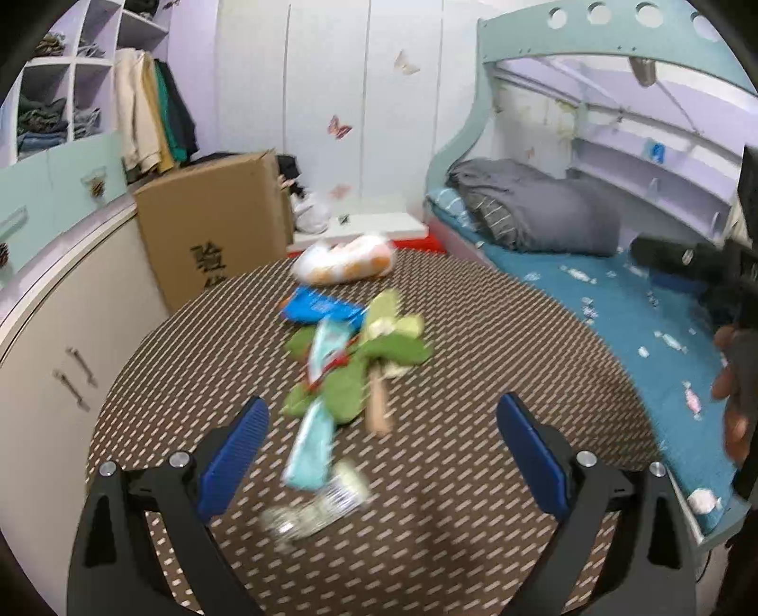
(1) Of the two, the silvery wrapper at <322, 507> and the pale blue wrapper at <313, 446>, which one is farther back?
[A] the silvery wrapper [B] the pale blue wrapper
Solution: [B]
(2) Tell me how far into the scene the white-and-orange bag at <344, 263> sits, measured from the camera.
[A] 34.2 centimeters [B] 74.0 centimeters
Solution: [A]
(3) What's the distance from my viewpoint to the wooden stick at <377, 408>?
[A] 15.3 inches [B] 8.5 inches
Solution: [B]
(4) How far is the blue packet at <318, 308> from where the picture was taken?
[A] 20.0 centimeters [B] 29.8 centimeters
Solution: [B]
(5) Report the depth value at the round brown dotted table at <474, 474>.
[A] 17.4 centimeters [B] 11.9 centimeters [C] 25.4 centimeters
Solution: [A]
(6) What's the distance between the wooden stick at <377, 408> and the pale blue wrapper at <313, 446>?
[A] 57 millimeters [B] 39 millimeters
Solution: [A]
